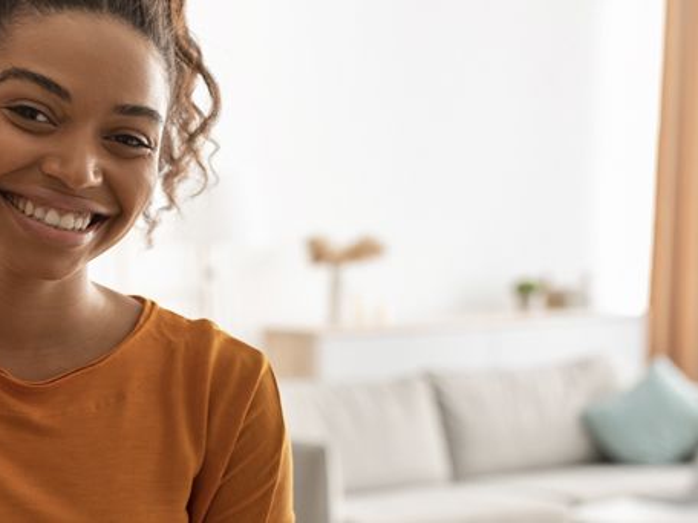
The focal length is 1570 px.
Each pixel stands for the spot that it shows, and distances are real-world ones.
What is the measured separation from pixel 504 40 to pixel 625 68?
76cm

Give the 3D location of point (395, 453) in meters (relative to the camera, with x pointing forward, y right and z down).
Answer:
(5.03, 0.15, 0.61)

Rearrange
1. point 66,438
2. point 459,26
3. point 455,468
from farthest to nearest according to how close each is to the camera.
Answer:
point 459,26 > point 455,468 > point 66,438

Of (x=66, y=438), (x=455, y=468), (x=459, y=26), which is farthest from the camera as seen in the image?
(x=459, y=26)

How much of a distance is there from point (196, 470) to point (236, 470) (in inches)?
1.7

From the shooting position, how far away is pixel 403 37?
6.23m

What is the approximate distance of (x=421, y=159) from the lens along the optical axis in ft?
20.9

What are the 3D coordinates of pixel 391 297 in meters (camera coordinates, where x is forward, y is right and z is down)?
(6.31, 0.17, 0.14)

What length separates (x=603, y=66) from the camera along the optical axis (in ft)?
23.3

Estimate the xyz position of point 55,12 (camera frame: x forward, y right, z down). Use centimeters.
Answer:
(127, -24, -20)

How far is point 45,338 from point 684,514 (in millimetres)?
3482

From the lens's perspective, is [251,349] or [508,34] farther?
[508,34]

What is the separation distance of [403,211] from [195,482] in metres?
4.92

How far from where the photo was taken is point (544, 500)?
5.00 metres

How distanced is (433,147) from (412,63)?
37 centimetres

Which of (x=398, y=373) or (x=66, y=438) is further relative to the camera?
(x=398, y=373)

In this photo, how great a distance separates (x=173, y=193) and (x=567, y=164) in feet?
18.4

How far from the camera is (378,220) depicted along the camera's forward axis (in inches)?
246

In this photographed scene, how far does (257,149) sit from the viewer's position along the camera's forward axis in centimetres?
572

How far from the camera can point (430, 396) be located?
5.35 meters

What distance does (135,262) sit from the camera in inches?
209

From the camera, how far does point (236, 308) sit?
568 cm

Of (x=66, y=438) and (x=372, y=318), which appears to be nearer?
(x=66, y=438)
